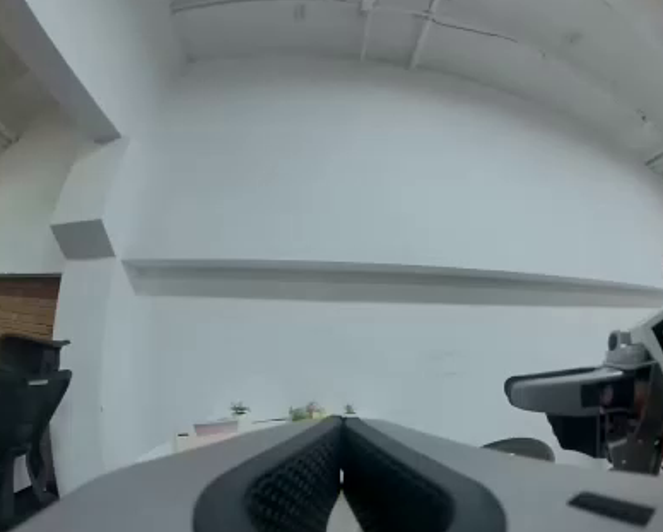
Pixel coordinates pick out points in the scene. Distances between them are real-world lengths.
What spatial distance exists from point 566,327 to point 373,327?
1.307m

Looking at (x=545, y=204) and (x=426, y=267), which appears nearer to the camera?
(x=426, y=267)

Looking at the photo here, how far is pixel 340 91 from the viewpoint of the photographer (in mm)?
1519

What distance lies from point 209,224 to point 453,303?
4.289 ft

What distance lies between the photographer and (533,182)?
141.3 cm

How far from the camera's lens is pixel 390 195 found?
128.1 centimetres

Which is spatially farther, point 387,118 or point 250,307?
point 387,118

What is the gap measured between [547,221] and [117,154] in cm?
248.5

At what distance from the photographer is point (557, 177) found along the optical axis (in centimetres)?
146.3

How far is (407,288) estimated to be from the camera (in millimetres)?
1303

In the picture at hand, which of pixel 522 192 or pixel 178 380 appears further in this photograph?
pixel 522 192

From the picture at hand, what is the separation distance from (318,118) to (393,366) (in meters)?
1.428

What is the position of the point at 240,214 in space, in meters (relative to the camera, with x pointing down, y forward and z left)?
(-0.251, 1.202, 0.438)

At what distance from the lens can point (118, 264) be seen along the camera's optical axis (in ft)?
3.577

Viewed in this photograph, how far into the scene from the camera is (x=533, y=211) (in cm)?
133.6

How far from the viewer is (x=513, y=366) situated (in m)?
1.187

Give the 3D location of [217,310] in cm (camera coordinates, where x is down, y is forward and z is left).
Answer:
(21.5, 121.4, 56.9)

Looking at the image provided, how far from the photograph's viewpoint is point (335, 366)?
115.7cm

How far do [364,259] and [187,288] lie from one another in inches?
36.06

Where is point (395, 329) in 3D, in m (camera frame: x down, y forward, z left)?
(0.312, 1.231, -0.320)

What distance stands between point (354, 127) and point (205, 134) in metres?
0.860
